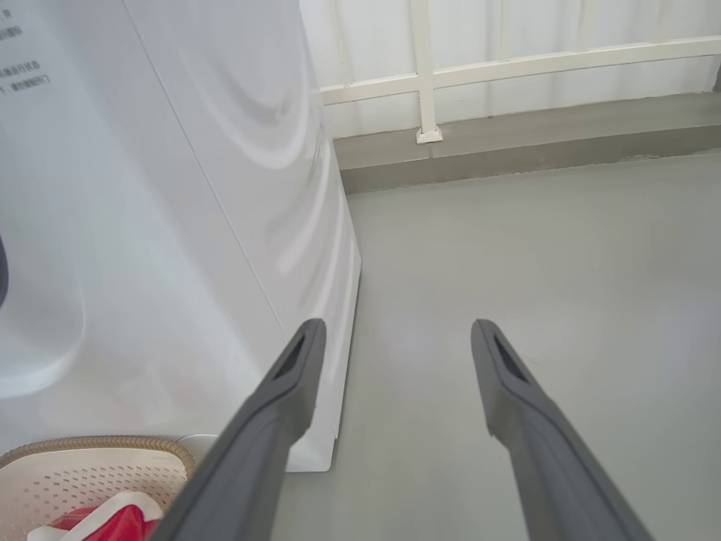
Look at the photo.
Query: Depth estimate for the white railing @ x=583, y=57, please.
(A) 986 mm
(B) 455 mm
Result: A
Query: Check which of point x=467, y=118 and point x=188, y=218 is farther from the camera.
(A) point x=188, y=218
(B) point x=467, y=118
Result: B
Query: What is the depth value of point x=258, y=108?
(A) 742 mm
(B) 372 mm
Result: B
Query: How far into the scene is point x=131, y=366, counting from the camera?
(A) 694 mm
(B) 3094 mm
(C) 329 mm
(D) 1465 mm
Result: C
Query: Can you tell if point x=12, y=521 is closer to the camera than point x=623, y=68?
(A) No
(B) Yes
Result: B
